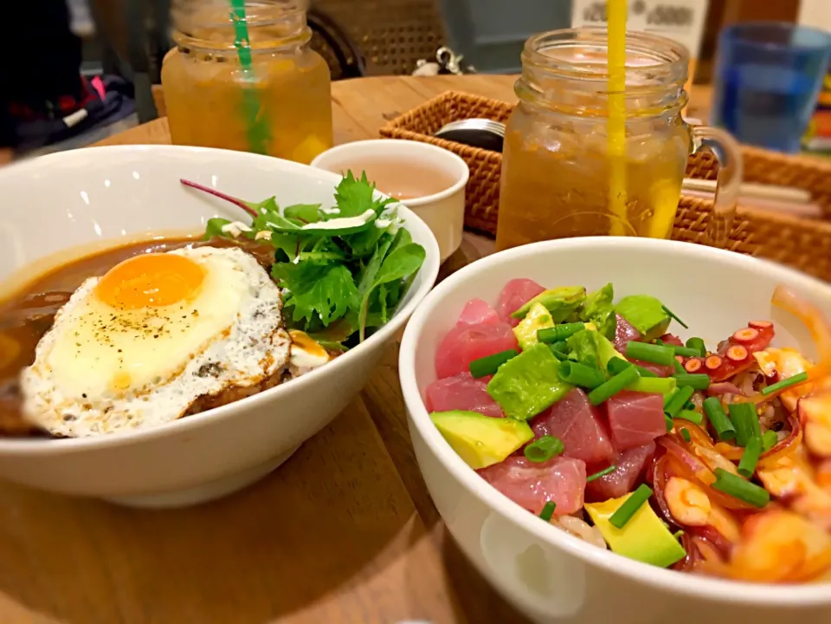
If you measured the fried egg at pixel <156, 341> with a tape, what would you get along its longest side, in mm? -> About 95mm
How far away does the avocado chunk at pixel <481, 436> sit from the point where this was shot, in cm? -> About 29.3cm
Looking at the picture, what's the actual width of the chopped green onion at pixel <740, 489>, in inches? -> About 0.2in
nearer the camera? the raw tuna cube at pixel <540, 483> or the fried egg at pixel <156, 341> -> The raw tuna cube
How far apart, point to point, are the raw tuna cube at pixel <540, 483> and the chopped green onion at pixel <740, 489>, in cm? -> About 5.7cm
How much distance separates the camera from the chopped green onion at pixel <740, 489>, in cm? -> About 28.7cm
